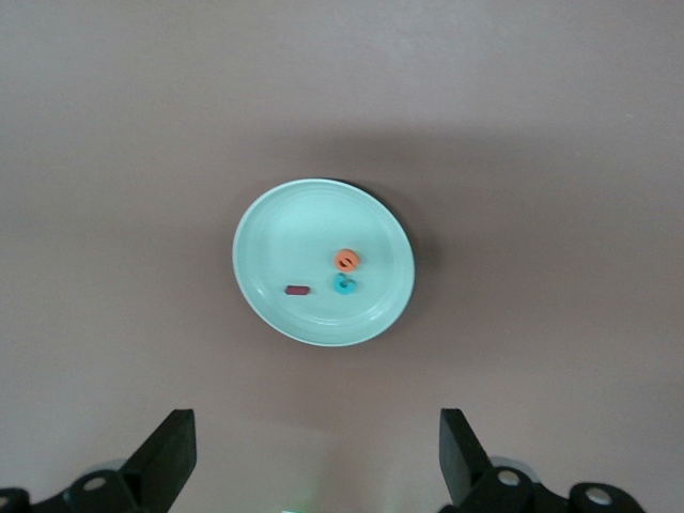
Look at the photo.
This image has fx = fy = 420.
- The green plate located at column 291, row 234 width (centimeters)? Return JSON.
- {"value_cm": 19.5}
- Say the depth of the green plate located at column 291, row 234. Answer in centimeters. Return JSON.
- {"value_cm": 45.5}
